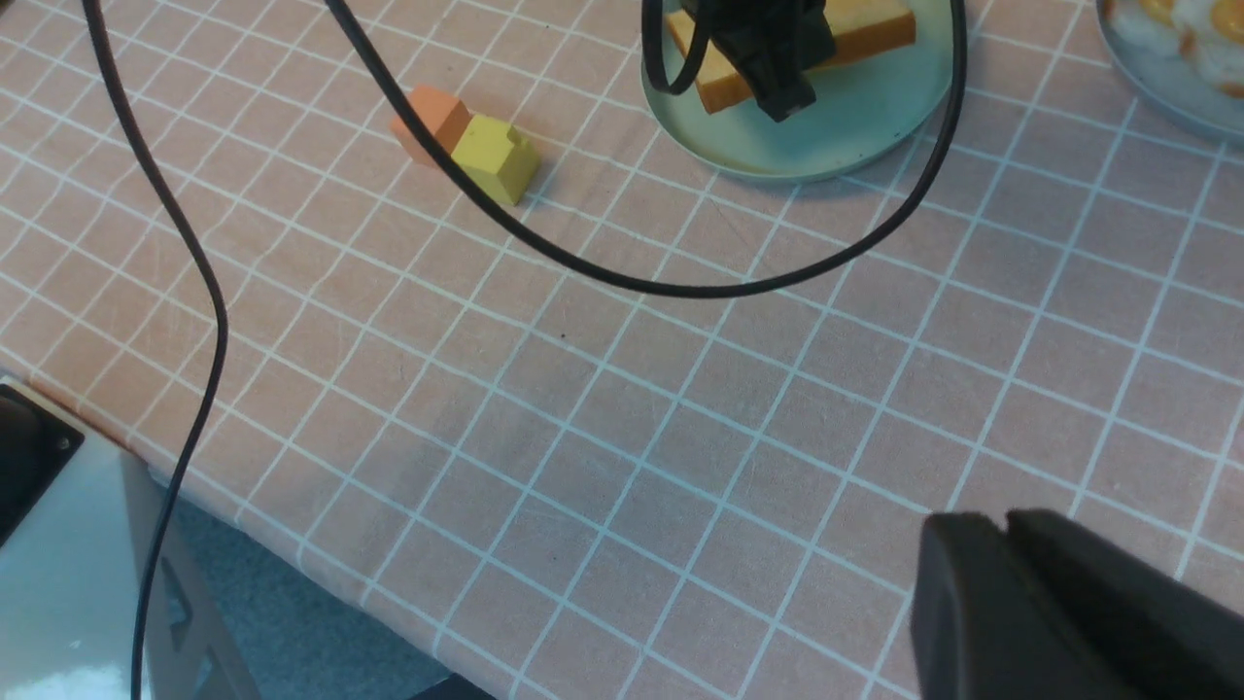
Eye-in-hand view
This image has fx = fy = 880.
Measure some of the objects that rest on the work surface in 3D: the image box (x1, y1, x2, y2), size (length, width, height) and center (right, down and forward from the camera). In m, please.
yellow block: [452, 115, 539, 205]; [0.038, 0.036, 0.035]; [-0.075, -0.111, 0.536] m

